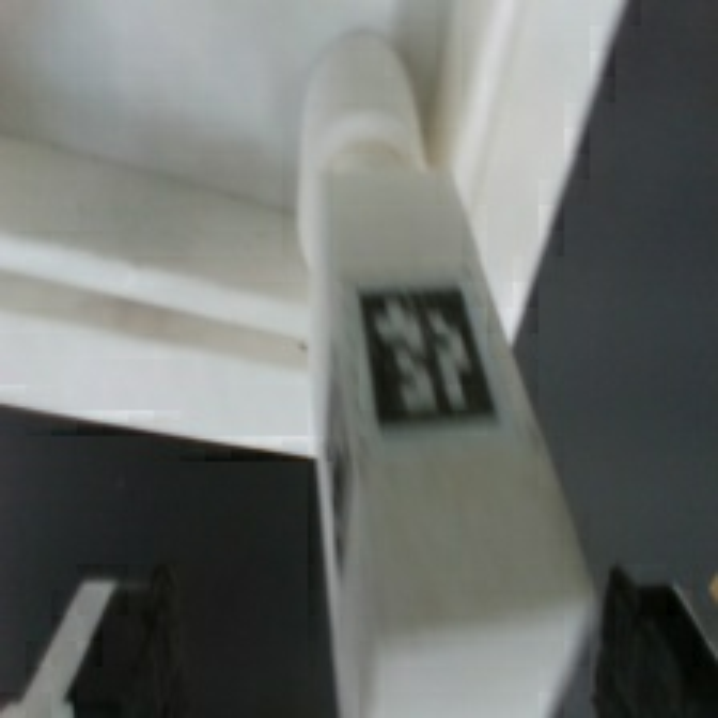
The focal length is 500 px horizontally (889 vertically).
The real width of the black-and-white square marker tag near [424, 360] is roughly 1.9 cm.
Looking through the camera, the black-and-white square marker tag near [424, 360] is about 8.6 cm away.
